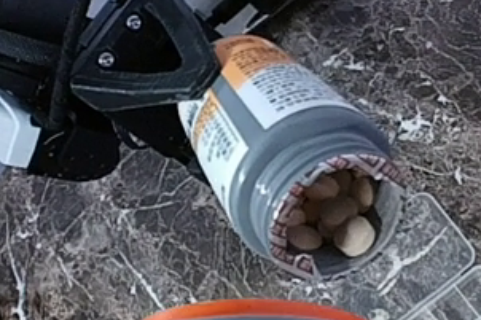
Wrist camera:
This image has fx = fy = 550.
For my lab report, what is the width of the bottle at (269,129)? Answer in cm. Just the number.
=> 5.0
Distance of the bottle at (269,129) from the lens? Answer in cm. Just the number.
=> 15.3
